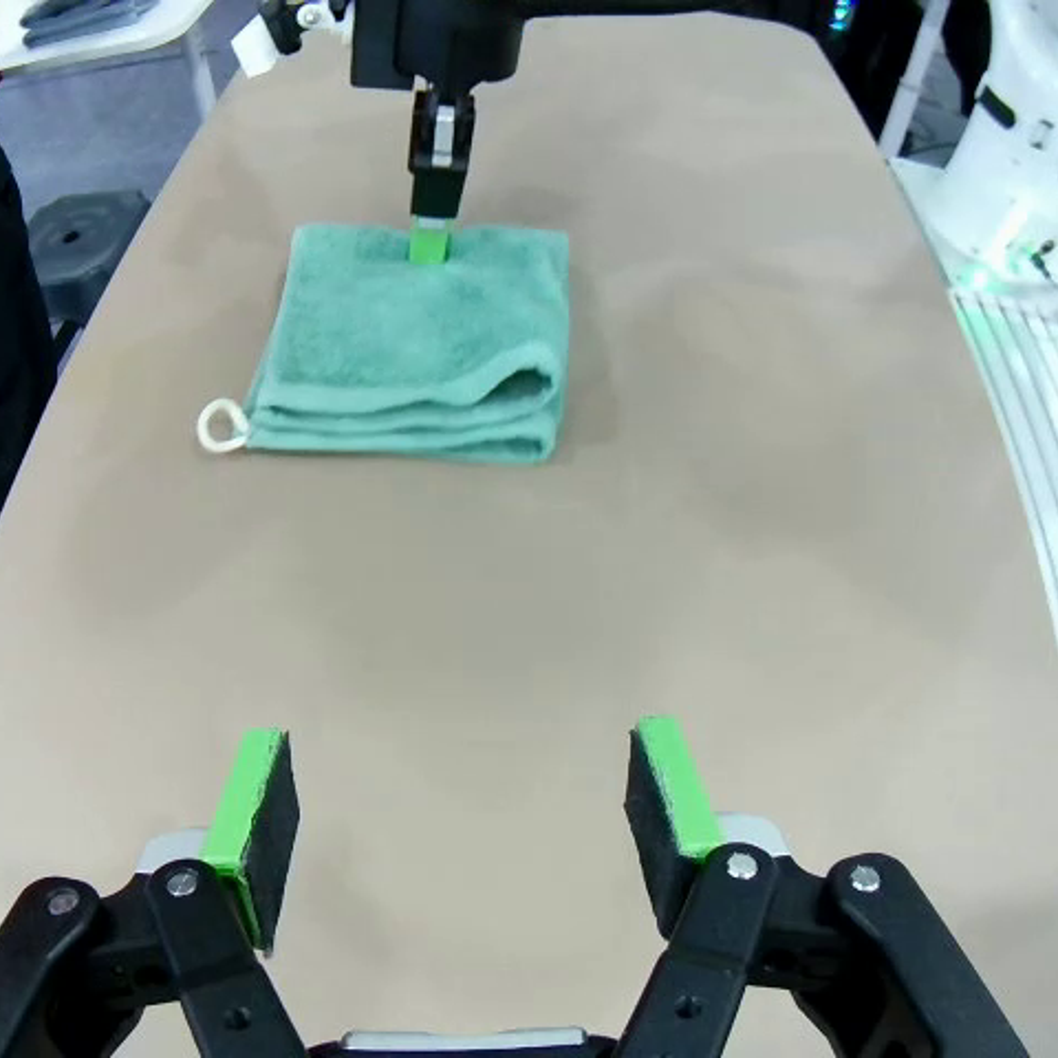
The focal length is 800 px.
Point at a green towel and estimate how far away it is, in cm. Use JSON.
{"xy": [402, 358], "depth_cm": 43.6}
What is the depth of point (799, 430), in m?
0.423
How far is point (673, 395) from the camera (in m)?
0.437
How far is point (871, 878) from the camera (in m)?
0.091
